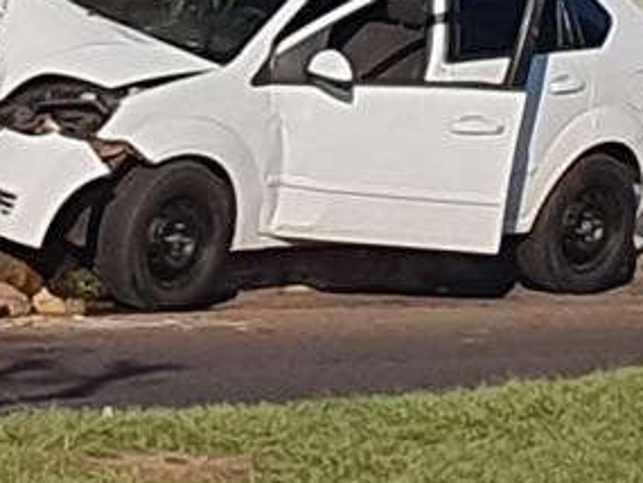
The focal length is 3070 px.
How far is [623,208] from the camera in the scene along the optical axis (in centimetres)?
1437

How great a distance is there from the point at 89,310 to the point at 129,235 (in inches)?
17.3

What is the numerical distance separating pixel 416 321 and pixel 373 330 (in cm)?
46

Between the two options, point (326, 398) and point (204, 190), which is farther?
point (204, 190)

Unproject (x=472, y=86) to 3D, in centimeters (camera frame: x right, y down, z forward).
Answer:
(67, -68, 1351)

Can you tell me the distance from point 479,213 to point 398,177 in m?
0.41

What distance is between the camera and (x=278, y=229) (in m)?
13.3

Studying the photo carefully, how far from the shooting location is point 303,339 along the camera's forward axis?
12.5 meters

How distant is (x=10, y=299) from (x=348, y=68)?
1.76 m

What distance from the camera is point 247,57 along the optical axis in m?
13.1

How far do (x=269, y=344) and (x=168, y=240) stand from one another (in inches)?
34.2

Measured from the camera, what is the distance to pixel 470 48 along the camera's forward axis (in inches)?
540

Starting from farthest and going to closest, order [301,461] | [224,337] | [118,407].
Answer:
[224,337], [118,407], [301,461]

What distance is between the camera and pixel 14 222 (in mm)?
12725

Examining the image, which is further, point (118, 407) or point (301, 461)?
point (118, 407)

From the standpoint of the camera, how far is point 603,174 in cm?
1426

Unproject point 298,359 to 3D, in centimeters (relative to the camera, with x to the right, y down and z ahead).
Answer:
(-9, 45, 1174)

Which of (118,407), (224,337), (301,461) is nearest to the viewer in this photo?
(301,461)

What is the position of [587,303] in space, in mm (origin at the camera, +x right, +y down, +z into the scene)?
(1231, 287, 14220)

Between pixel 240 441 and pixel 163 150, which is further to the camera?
pixel 163 150

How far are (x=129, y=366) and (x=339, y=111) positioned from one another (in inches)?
89.2

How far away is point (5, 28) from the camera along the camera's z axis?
13.2m

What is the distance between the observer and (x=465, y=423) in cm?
905
